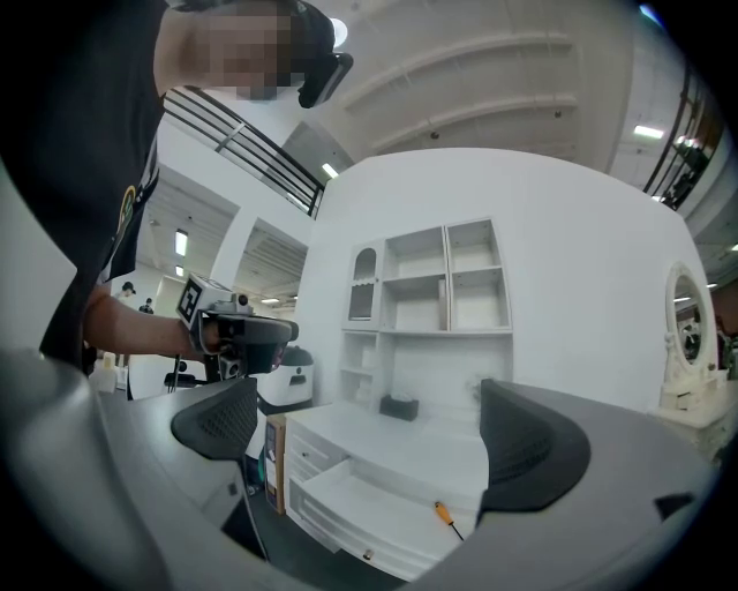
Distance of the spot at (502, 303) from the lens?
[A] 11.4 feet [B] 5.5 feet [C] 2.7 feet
[C] 2.7 feet
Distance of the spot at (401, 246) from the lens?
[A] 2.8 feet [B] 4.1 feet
[B] 4.1 feet
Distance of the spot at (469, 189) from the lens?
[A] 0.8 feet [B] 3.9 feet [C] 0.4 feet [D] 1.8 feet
[B] 3.9 feet
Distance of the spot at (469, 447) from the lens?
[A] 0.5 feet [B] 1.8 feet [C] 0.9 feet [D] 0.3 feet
[B] 1.8 feet
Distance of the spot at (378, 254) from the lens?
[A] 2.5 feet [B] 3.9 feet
[B] 3.9 feet
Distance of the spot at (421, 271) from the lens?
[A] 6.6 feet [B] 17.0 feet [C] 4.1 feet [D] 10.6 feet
[C] 4.1 feet
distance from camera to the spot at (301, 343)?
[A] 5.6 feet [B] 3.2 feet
[A] 5.6 feet
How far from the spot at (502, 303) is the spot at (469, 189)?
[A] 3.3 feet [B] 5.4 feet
[A] 3.3 feet
